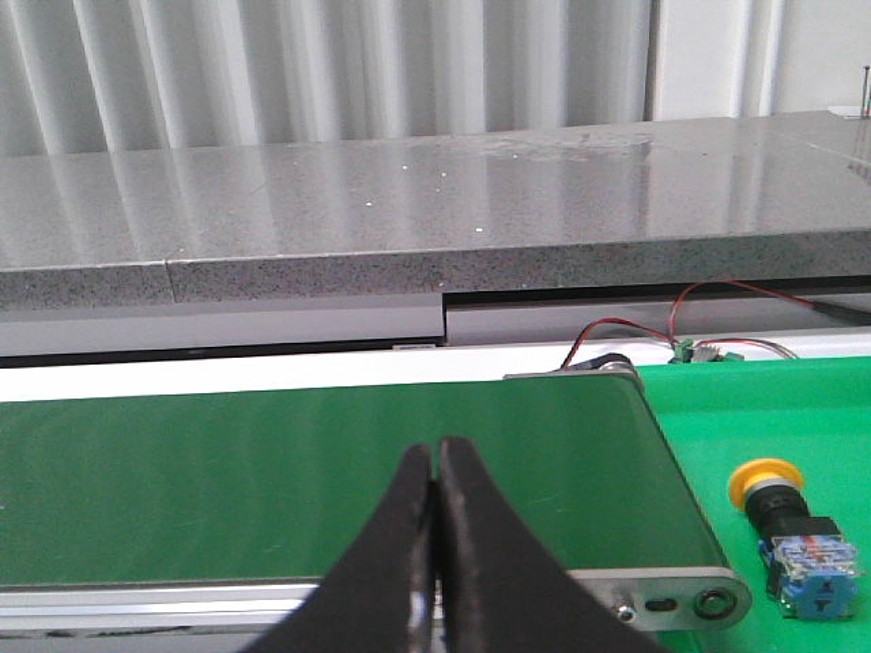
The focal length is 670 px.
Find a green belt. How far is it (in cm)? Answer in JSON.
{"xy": [272, 463], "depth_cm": 33.3}
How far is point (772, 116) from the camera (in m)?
1.005
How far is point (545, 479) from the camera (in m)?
0.308
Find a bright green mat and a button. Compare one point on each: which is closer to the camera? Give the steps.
Bright green mat: at (790, 408), depth ≈ 46.0 cm
Button: at (792, 524), depth ≈ 32.5 cm
Depths: 32.5 < 46.0
Closer to the camera: button
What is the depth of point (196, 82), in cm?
99.9
